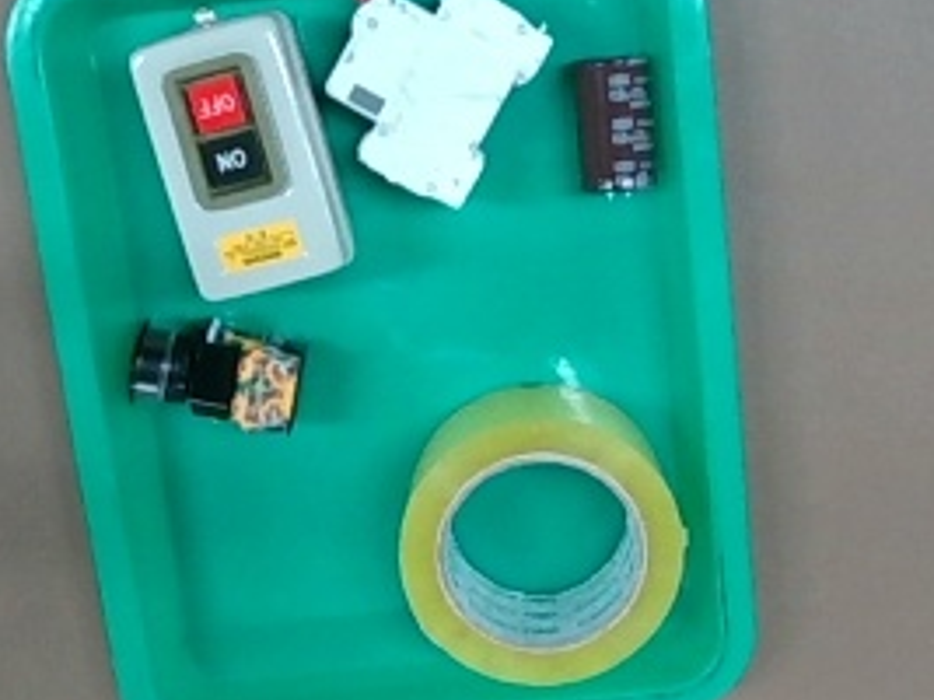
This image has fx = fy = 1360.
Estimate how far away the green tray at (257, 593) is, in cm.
52.8
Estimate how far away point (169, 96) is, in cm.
48.6
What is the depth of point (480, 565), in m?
0.577
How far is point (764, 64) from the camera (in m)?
0.532
